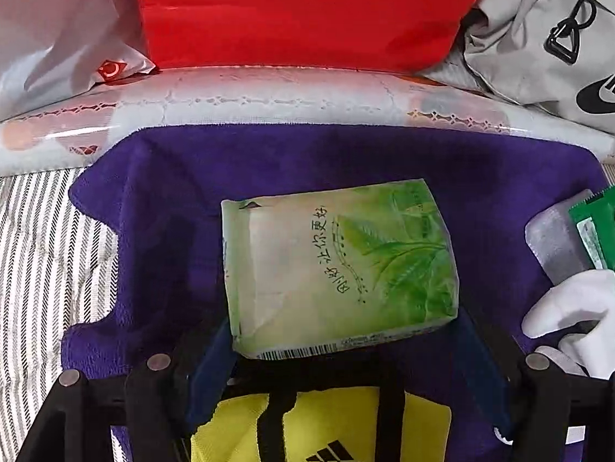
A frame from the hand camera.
> If you use the purple towel at <178, 210> as a reference, is the patterned roll at <271, 95> on the left or the right in the photo?
(1) left (2) right
2
> Down or up in the picture: which way must the patterned roll at <271, 95> go to end up at the purple towel at <178, 210>?
(1) up (2) down
2
> If someone slid the patterned roll at <271, 95> over to the green-and-white tissue pack at <342, 265>, would it travel up or down in the frame?
(1) up (2) down
2
> To get to the purple towel at <178, 210> in this view, which way must the green-and-white tissue pack at <342, 265> slide, left or right?
(1) right (2) left
2
> Imagine the robot picked up the green-and-white tissue pack at <342, 265> and placed it at the patterned roll at <271, 95>. Would it have moved the object closer to the camera or farther from the camera?
(1) closer (2) farther
2
